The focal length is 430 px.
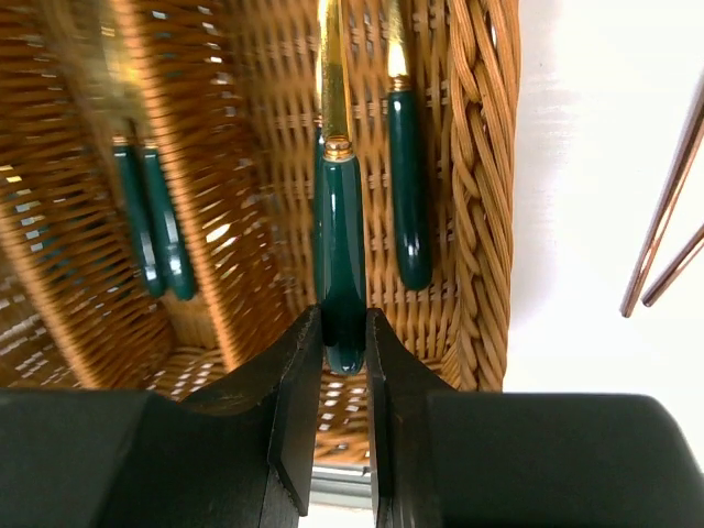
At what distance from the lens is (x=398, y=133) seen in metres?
0.160

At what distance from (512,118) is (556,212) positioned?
8.4 centimetres

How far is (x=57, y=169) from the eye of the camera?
0.190m

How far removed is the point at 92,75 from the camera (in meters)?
0.186

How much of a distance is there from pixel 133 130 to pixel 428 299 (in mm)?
155

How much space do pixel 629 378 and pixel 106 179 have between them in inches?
10.93

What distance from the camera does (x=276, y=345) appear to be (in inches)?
4.09

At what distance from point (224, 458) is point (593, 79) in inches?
6.67

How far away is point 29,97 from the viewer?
17.6 centimetres

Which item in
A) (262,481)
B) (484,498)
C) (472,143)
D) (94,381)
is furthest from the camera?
(94,381)

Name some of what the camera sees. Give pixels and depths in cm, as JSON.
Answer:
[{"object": "green-handled utensil", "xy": [339, 220], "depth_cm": 12.3}]

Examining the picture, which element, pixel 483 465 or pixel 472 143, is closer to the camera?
pixel 483 465

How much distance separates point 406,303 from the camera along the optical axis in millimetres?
207

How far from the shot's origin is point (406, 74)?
155mm

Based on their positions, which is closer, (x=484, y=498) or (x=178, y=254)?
(x=484, y=498)

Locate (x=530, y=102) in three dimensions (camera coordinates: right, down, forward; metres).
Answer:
(0.064, -0.060, 0.163)

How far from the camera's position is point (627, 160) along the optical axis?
16.5 centimetres

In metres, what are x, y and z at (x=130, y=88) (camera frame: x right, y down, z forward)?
(-0.099, -0.074, 0.183)
